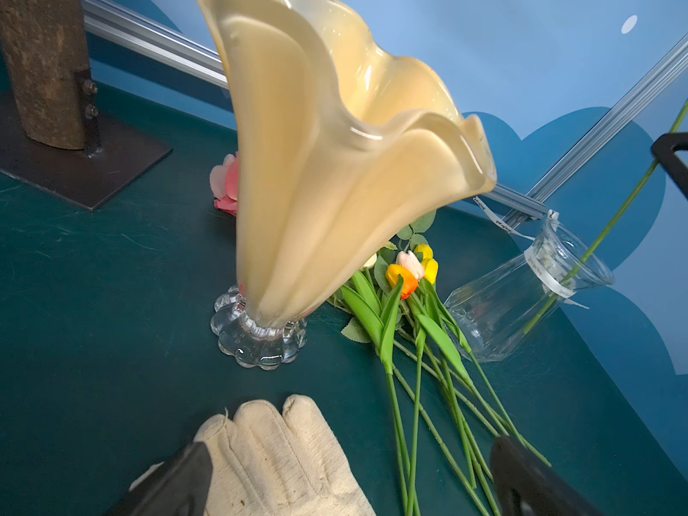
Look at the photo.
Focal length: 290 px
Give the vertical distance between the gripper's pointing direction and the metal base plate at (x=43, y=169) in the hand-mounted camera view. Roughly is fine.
up: 5 centimetres
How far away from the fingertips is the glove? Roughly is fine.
about 15 centimetres
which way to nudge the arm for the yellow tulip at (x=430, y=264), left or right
right
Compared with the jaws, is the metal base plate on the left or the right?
left
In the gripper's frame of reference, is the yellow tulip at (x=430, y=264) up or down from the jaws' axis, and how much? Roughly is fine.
down: 8 centimetres
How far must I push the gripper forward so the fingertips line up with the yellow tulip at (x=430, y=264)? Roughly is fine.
about 30 centimetres
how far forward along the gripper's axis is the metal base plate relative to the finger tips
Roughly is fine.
about 21 centimetres
